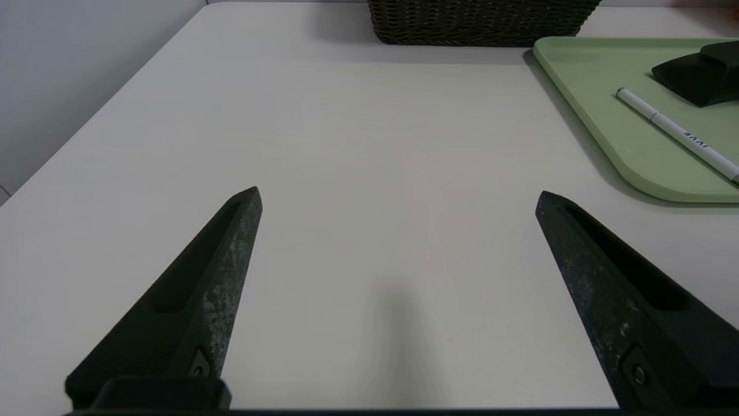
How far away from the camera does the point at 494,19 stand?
405mm

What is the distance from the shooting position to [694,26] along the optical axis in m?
0.494

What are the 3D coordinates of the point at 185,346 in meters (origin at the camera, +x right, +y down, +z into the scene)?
(-0.034, 0.025, 0.069)

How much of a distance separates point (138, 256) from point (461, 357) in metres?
0.188

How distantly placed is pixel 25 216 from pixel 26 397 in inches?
5.21

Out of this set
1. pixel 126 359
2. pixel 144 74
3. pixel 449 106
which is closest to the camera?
pixel 126 359

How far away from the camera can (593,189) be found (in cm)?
26.1

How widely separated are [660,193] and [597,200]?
0.134 feet

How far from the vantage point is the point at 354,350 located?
17.7cm

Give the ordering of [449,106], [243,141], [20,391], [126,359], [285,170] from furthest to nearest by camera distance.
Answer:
[449,106], [243,141], [285,170], [20,391], [126,359]

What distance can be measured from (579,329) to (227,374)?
17.2cm

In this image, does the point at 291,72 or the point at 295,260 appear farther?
the point at 291,72

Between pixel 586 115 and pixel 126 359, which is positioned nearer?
pixel 126 359

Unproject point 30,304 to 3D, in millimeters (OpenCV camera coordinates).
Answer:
(-178, 49, 193)

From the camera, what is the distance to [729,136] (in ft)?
1.000

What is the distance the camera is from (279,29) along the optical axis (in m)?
0.474

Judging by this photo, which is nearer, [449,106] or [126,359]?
[126,359]

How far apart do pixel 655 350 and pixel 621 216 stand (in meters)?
0.204

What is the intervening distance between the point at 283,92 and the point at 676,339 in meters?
0.348

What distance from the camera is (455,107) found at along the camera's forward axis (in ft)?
1.110

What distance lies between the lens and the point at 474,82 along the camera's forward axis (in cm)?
37.1

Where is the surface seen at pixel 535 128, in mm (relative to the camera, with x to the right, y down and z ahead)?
(141, -69, 314)

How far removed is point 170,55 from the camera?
0.419 meters
